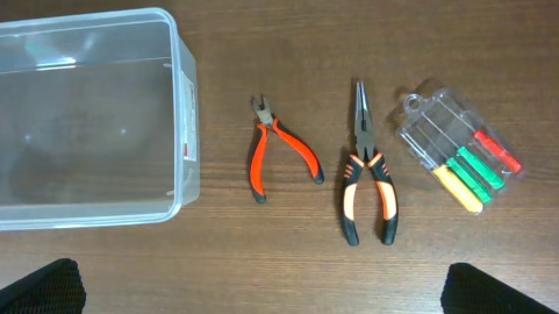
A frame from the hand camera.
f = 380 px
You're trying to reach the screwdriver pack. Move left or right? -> right
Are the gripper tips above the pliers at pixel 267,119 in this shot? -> no
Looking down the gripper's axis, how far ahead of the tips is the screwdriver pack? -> approximately 10.6 inches
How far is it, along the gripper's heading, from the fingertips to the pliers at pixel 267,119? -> approximately 12.0 inches
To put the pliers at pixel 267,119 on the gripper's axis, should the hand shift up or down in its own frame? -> down
